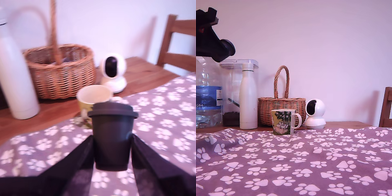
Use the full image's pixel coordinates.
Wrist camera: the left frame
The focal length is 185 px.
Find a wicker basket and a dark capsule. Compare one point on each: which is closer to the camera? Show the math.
Wicker basket: at (60, 69), depth ≈ 48.9 cm
Dark capsule: at (112, 135), depth ≈ 11.3 cm
Compare the depths: 11.3 < 48.9
Closer: dark capsule
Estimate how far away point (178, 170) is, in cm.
8.3
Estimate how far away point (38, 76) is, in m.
0.493
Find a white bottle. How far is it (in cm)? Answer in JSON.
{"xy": [11, 69], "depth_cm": 39.4}
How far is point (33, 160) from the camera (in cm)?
34.9
